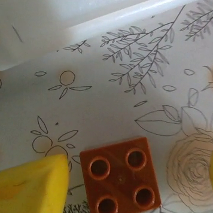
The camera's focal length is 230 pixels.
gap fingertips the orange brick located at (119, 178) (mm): 14
